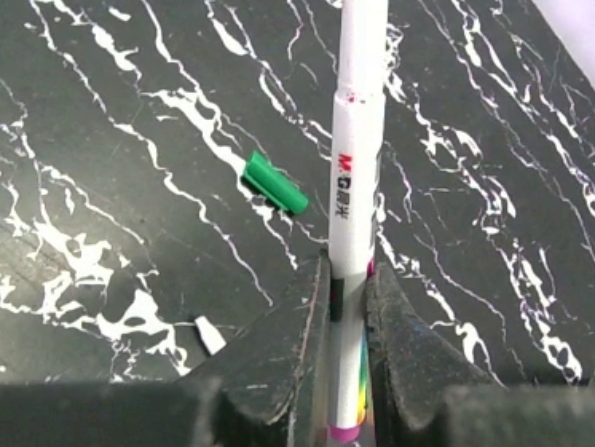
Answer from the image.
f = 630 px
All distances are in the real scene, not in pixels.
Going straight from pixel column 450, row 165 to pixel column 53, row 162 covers 10.4 inches.
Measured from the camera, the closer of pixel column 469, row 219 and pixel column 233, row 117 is pixel column 233, row 117.
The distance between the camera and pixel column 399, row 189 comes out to 16.0 inches.
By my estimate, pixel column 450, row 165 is 17.4 inches from the camera.
